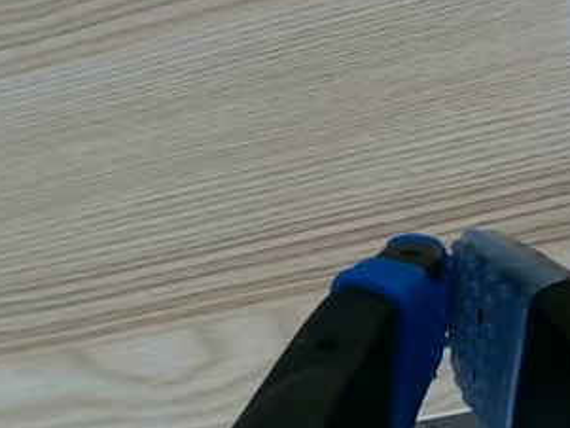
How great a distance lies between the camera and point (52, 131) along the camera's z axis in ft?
0.76

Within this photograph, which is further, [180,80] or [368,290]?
[180,80]

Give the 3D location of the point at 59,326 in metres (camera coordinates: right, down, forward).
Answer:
(-0.062, 0.032, 0.217)

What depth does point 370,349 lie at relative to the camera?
9.1cm

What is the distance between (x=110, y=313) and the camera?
0.697 ft

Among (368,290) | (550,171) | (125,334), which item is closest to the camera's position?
(368,290)

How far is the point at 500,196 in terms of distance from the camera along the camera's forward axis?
0.18m

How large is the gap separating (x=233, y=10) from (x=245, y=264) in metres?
0.07

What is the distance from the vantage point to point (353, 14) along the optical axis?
0.683 feet

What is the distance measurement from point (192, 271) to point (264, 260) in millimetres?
21

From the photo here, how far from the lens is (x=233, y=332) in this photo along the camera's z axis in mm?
200

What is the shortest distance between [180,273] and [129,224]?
2.1cm

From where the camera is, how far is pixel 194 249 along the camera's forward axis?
0.21 meters

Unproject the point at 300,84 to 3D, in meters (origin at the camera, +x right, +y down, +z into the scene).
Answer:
(0.005, -0.036, 0.209)

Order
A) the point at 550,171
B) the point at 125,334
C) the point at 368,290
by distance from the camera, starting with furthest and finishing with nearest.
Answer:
the point at 125,334, the point at 550,171, the point at 368,290

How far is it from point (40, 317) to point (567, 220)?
5.76 inches

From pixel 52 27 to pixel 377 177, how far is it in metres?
0.11

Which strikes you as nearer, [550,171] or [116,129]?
[550,171]

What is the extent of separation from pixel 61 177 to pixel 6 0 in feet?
0.21

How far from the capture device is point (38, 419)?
21.3 cm

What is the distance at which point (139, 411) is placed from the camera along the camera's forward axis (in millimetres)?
204

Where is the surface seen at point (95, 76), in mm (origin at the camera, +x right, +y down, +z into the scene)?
(-55, -40, 230)

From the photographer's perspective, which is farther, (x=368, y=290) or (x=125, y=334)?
(x=125, y=334)
